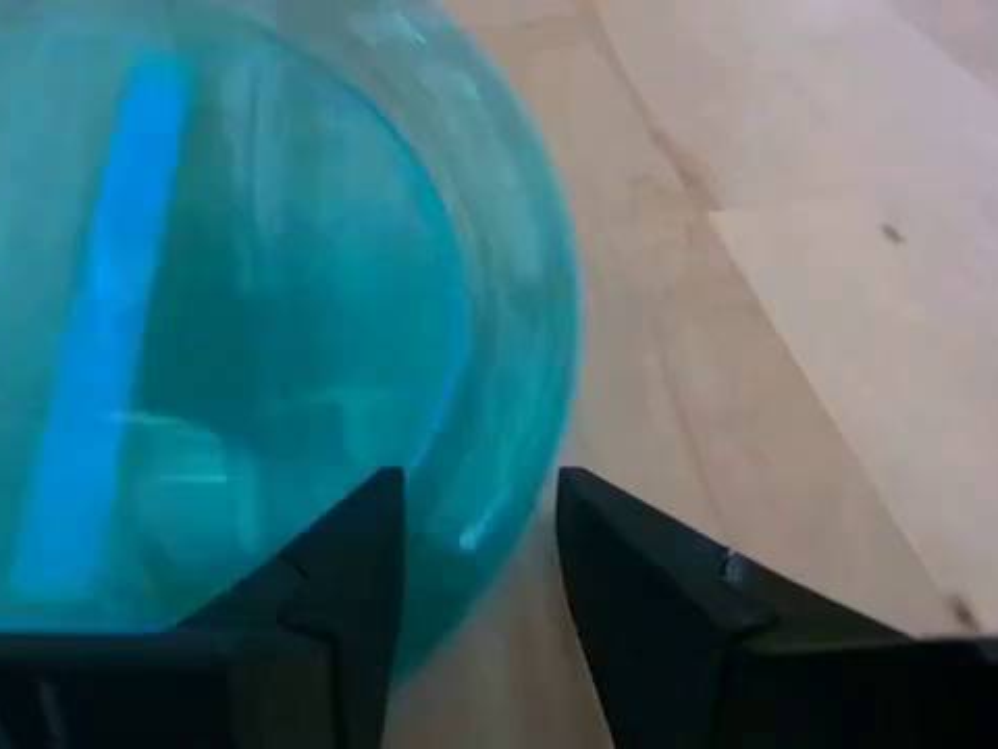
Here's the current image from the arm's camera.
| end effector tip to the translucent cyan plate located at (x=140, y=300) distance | 8.6 centimetres |
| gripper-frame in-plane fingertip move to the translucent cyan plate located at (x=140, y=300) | left: 7.0 centimetres, up: 2.1 centimetres |
